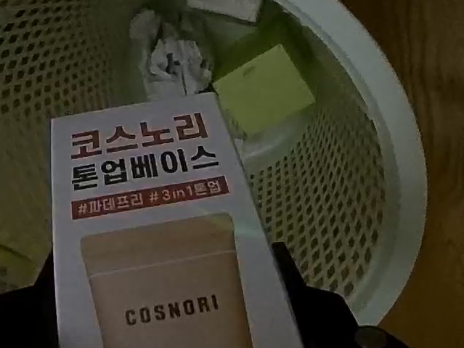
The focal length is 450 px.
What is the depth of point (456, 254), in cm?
40.8
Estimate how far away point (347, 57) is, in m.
0.14
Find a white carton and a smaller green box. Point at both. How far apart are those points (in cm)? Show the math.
White carton: pixel (165, 235), depth ≈ 10.6 cm
Smaller green box: pixel (263, 90), depth ≈ 30.5 cm
Difference in the image plane ≈ 8.7 cm
Depth difference = 30.5 - 10.6 = 19.9 cm
Total distance = √(difference in the image plane² + depth difference²) = √(8.7² + 19.9²) = 21.7 cm
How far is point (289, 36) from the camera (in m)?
0.30
